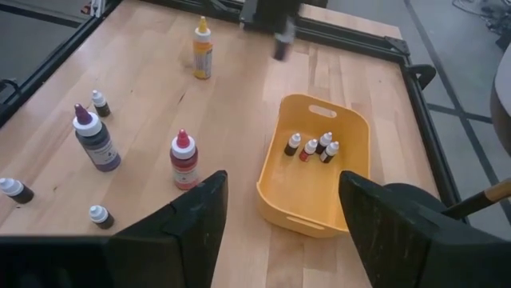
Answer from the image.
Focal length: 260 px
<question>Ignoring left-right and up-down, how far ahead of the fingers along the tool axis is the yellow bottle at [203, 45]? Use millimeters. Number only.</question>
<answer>392</answer>
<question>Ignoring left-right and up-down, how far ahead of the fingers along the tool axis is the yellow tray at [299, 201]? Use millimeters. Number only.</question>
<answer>242</answer>
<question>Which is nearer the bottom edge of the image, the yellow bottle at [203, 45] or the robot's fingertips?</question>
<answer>the robot's fingertips</answer>
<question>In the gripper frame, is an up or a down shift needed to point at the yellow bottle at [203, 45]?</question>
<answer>up</answer>
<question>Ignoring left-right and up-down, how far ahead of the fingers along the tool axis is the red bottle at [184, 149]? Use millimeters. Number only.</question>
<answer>185</answer>
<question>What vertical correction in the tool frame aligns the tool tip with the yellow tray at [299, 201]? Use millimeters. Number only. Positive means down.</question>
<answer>167</answer>
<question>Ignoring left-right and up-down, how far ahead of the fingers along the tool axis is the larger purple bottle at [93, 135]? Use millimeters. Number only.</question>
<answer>197</answer>
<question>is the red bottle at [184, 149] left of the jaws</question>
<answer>yes</answer>
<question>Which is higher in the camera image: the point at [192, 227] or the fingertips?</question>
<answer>the fingertips</answer>
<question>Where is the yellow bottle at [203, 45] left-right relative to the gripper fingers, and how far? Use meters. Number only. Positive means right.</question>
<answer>-0.102</answer>
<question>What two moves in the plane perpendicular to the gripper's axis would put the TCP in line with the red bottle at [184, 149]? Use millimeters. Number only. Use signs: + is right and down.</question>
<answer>(-94, 58)</answer>
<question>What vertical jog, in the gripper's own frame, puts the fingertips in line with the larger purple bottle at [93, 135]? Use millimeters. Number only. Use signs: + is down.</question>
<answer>46</answer>
